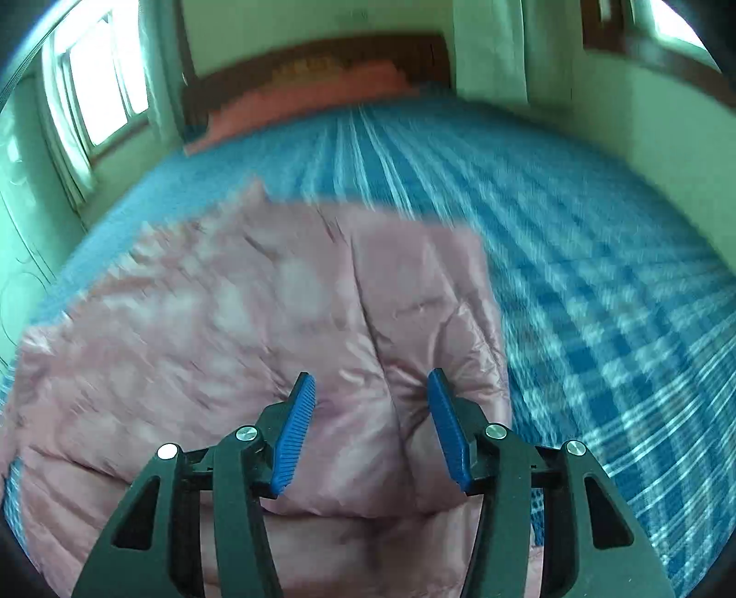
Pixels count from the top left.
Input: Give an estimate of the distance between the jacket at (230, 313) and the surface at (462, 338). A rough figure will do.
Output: 147mm
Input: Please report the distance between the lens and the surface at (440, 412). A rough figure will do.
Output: 96mm
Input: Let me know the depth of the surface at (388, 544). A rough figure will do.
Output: 87mm
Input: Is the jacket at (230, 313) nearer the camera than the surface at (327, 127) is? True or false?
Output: true
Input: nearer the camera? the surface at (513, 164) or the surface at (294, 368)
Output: the surface at (294, 368)
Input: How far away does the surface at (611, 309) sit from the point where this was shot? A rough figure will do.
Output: 159mm
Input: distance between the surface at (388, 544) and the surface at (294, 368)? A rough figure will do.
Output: 100mm
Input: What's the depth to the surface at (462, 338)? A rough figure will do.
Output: 139mm
